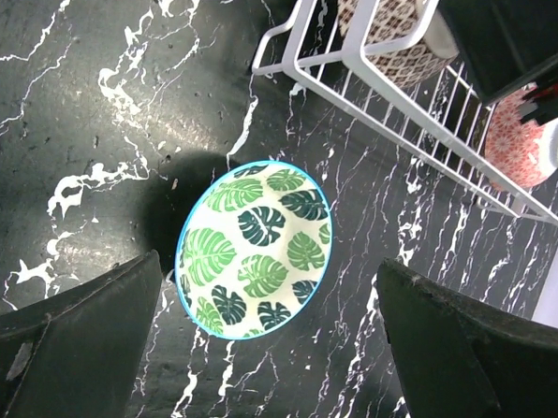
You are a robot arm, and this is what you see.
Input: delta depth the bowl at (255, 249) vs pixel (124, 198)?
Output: around 56 mm
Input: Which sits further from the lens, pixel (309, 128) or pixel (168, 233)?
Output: pixel (309, 128)
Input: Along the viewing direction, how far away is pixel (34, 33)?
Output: around 193 mm
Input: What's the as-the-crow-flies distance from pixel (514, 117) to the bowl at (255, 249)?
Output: around 306 mm
